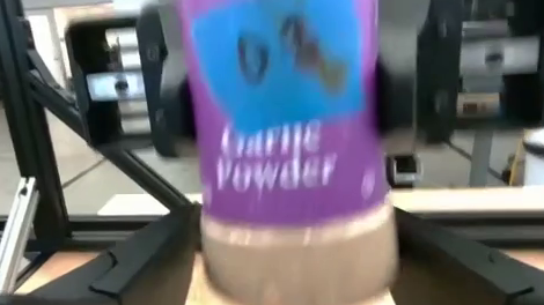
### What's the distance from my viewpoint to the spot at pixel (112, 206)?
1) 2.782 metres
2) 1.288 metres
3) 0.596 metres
3)

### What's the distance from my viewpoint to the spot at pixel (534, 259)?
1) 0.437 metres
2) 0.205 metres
1)

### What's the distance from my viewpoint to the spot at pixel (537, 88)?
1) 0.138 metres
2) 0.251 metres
1)

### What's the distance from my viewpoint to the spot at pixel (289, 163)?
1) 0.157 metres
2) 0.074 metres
2)

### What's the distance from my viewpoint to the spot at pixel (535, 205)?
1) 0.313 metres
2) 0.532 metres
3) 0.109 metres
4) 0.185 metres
2)

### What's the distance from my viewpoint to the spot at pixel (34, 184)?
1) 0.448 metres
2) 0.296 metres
1)

